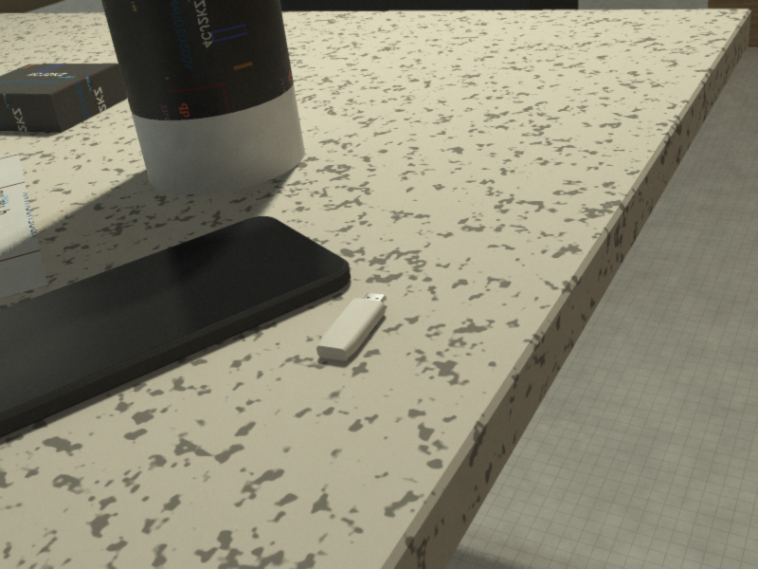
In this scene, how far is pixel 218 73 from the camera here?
1.370 ft

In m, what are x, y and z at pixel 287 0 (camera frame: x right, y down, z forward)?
(-0.173, -0.537, 1.631)

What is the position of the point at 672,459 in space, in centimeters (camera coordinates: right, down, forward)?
(44.1, 26.3, 129.7)

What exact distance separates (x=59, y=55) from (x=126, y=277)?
51.6cm

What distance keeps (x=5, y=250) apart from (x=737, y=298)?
5.005ft

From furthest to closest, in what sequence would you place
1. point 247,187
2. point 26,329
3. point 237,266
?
point 247,187 → point 237,266 → point 26,329

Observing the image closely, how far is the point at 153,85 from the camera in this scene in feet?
1.385

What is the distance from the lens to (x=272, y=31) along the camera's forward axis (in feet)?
1.416

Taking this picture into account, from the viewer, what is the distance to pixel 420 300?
326 millimetres

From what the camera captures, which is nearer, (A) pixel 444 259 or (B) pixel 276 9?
(A) pixel 444 259

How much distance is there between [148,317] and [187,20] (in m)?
0.158

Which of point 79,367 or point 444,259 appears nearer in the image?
point 79,367

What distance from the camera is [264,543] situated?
225mm

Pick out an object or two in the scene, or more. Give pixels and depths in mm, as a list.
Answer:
- plug (351,327): 303 mm

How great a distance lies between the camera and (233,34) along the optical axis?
413 millimetres

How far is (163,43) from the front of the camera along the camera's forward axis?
40.9cm

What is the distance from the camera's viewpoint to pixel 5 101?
577 millimetres

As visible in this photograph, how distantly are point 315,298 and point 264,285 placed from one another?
0.066 feet
